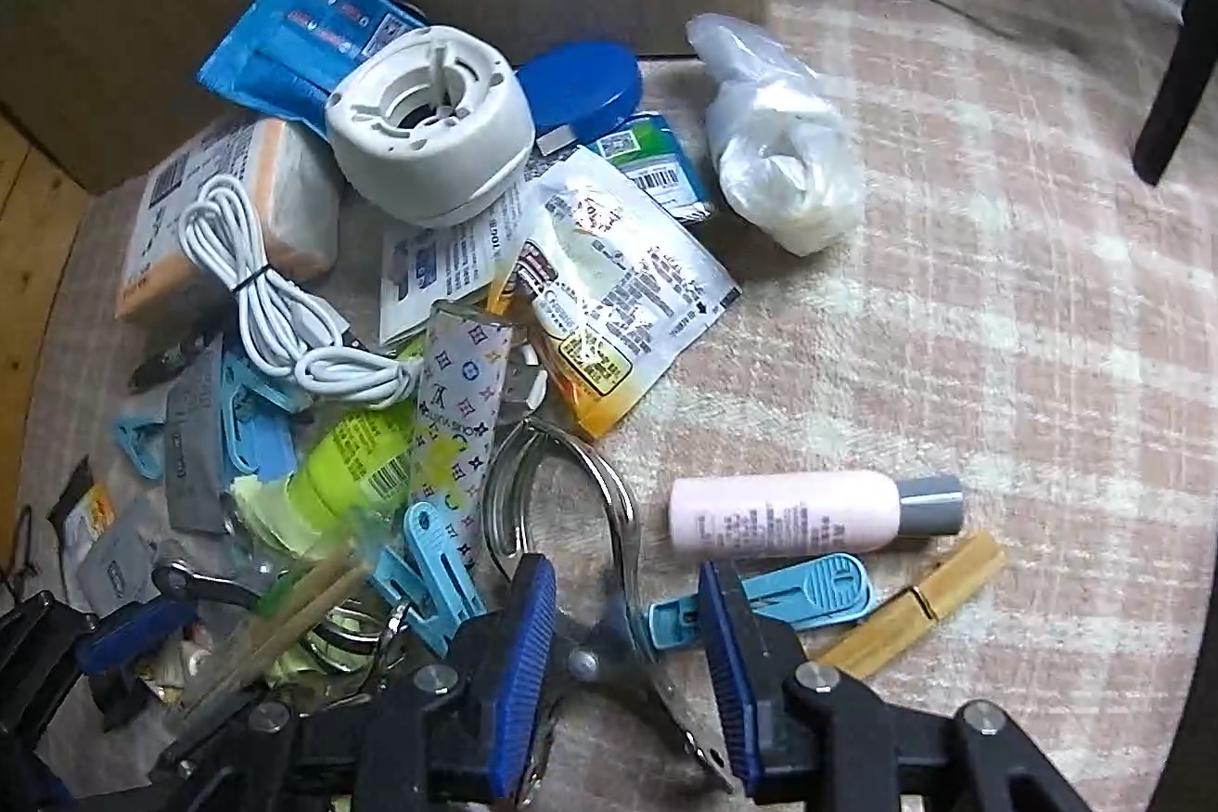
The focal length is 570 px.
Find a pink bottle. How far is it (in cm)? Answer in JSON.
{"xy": [801, 514], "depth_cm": 11.7}
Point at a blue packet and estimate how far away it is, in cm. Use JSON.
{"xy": [300, 27], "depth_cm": 14.8}
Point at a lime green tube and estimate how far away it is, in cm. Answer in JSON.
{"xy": [355, 472], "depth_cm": 14.7}
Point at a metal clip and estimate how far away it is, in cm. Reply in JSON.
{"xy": [624, 621], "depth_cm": 14.1}
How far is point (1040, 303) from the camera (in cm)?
13.0
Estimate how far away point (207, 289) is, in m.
0.17
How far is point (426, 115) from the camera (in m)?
0.14
